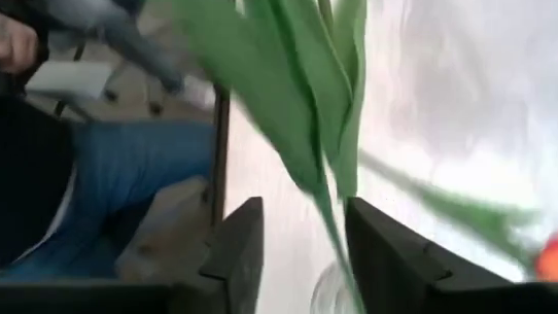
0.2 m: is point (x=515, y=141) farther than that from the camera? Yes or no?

yes

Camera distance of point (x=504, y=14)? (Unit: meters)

Close to 0.370 m.

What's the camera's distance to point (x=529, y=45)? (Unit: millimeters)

The camera is 342 mm from point (x=529, y=45).

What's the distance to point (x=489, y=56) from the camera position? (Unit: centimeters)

I'd say 35.2 cm.

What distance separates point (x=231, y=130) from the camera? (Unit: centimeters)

It's about 42.3 cm away.

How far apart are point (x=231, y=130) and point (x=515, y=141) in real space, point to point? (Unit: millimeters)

~302 mm

